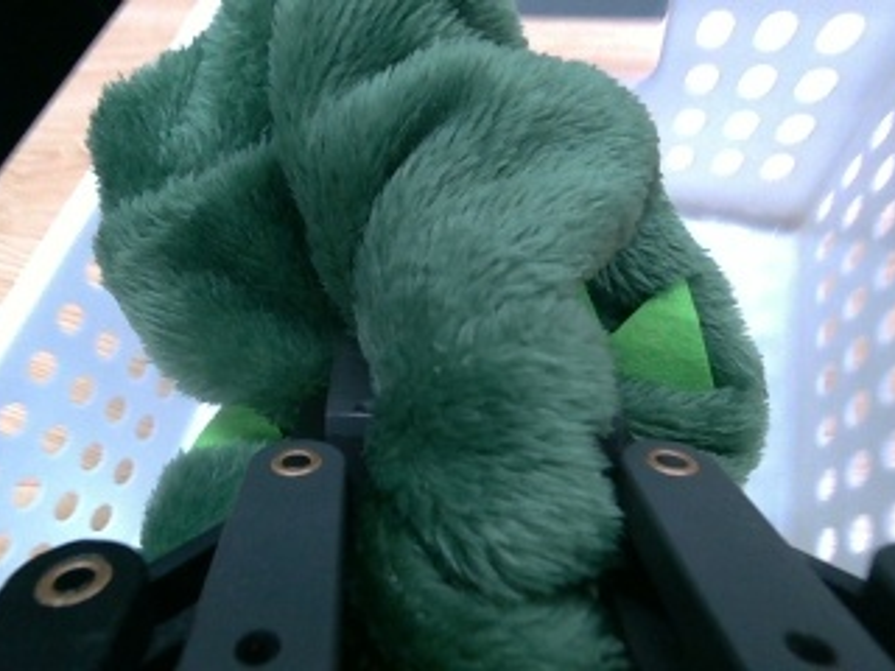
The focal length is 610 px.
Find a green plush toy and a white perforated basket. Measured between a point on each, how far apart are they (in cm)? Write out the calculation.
Green plush toy: pixel (381, 185), depth ≈ 8.4 cm
White perforated basket: pixel (812, 104), depth ≈ 17.5 cm
Gap in the image plane ≈ 13.1 cm
Depth gap = 17.5 - 8.4 = 9.1 cm
Total distance = √(gap in the image plane² + depth gap²) = √(13.1² + 9.1²) = 16.0 cm
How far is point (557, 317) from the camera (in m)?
0.074
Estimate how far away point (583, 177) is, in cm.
7.8
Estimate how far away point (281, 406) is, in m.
0.106
